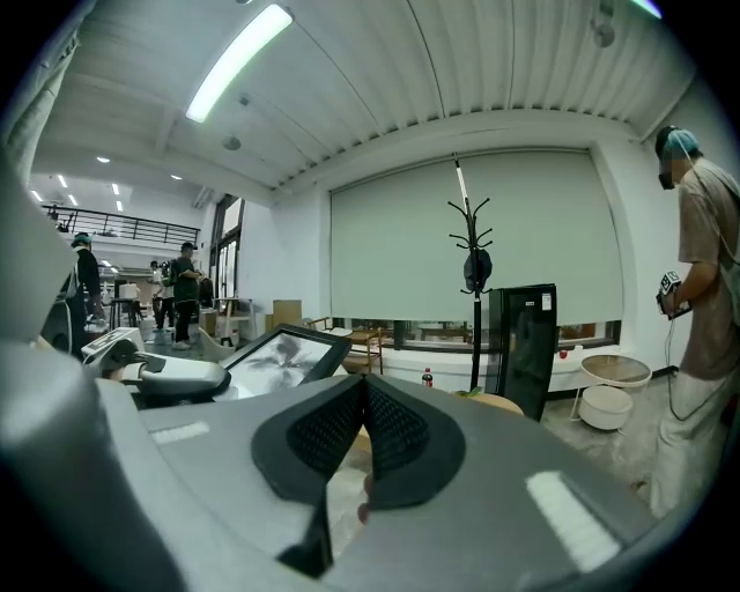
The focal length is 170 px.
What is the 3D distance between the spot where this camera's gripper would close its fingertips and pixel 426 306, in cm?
172.4

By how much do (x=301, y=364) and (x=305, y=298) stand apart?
7.207ft

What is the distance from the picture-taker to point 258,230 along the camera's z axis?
9.423ft

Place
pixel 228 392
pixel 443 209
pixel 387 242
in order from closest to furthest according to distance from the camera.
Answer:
pixel 228 392, pixel 443 209, pixel 387 242

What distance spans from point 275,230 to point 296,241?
0.619 m

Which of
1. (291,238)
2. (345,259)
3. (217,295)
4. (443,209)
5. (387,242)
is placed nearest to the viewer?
(443,209)

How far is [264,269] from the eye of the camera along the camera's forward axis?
2723mm

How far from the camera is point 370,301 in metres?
2.008

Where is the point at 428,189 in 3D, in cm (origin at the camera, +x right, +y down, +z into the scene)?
(65.7, -106.5, 170.1)

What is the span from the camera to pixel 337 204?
89.21 inches

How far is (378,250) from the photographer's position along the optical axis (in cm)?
196.8

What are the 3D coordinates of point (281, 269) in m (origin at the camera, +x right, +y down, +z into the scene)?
(-1.309, -0.258, 2.488)

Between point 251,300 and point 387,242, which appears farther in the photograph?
point 251,300

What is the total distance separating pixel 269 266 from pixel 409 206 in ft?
7.536

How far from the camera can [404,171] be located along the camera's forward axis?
1825 millimetres

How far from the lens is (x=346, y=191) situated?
219.8 centimetres

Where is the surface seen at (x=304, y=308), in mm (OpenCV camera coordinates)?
(-845, 282, 2249)

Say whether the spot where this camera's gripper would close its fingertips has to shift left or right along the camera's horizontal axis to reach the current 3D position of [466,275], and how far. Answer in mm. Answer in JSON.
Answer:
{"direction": "right", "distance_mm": 736}

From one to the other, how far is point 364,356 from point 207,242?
22.982 ft

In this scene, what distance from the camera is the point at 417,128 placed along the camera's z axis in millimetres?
1446

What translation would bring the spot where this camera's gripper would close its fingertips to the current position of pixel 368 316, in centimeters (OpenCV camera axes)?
(1.1, 28.8, 191.3)

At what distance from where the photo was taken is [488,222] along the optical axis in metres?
1.433

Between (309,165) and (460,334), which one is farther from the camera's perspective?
(309,165)

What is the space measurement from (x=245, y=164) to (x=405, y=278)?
2566 mm

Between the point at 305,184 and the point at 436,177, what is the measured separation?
174.6 cm

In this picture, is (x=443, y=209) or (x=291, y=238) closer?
(x=443, y=209)

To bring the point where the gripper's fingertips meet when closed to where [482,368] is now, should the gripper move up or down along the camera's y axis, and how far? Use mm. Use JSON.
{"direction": "down", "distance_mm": 652}
